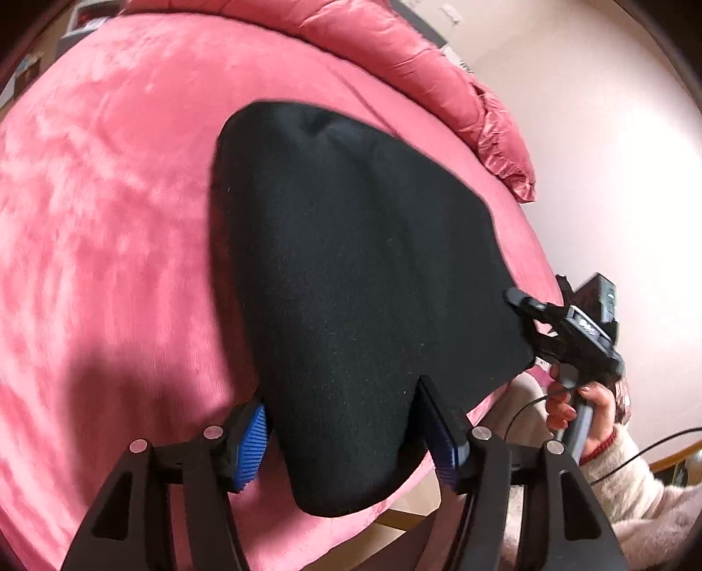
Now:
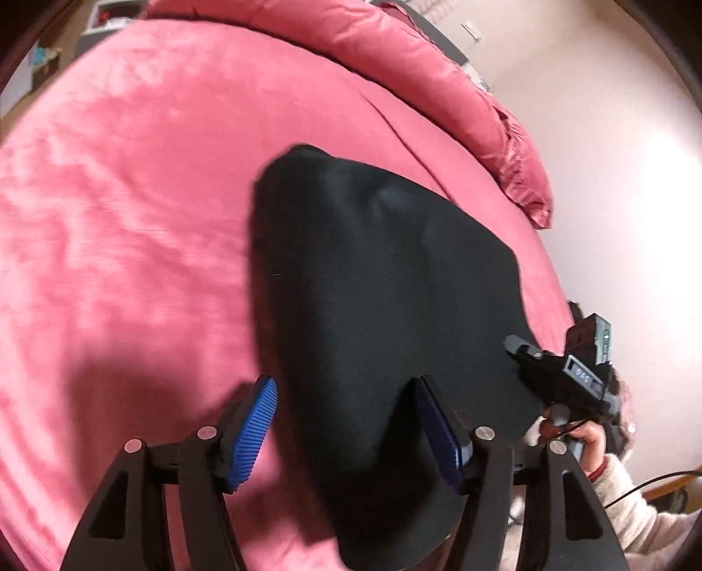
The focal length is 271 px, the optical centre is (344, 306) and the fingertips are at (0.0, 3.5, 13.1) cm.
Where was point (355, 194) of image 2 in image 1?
[303, 128]
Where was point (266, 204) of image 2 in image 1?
[223, 147]
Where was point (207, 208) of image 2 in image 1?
[173, 157]
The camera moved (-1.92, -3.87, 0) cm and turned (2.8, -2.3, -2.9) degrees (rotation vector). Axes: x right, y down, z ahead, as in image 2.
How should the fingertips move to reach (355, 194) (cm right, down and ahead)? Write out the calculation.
Match in image 1: (303, 128)
Lens distortion: too large to triangulate
Estimated depth ≈ 15.9 cm
Right of the camera ≈ 0.7 cm
Down from the camera ≈ -7.0 cm
Offset = (right, down, depth) - fingertips = (0.7, -7.0, 15.9) - (0.0, 3.5, 13.1) = (0.7, -10.5, 2.8) cm
Between the fingers? no
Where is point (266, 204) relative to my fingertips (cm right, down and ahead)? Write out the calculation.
Match in image 1: (223, 147)
Lens distortion: too large to triangulate
Estimated depth ≈ 15.7 cm
Right of the camera ≈ -4.9 cm
Down from the camera ≈ -6.4 cm
Offset = (right, down, depth) - fingertips = (-4.9, -6.4, 15.7) - (0.0, 3.5, 13.1) = (-4.9, -9.9, 2.6) cm
Between the fingers? no
